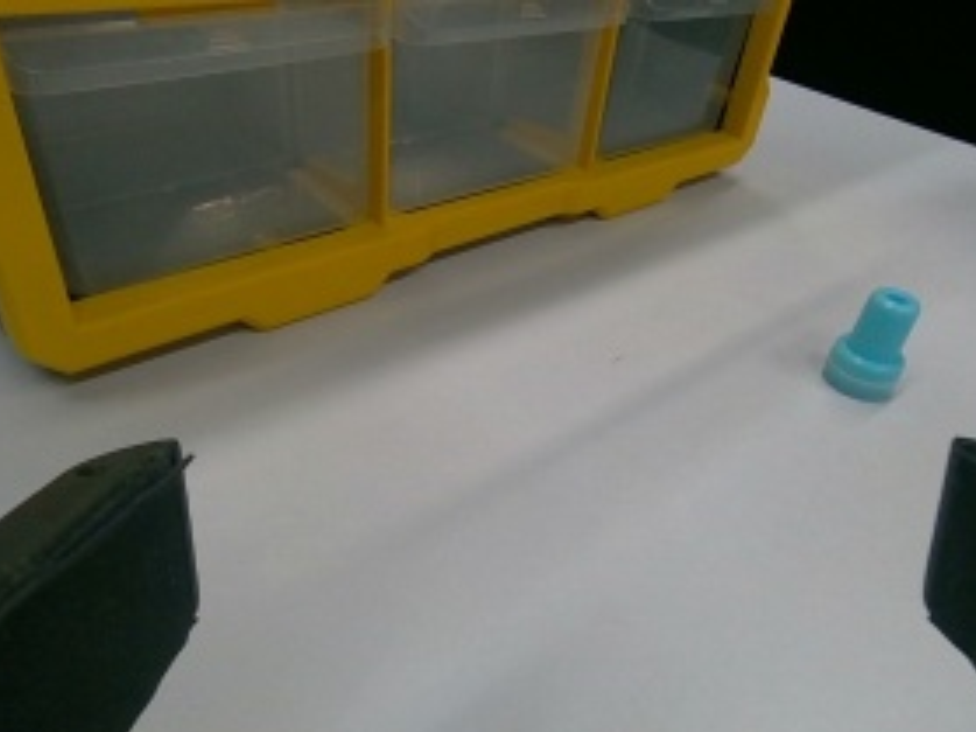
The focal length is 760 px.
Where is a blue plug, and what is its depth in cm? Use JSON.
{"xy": [865, 362], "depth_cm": 27.8}
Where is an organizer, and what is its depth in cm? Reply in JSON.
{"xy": [190, 162], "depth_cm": 24.1}
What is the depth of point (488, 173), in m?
0.33
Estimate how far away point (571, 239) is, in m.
0.36
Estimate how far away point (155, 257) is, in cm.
25.1
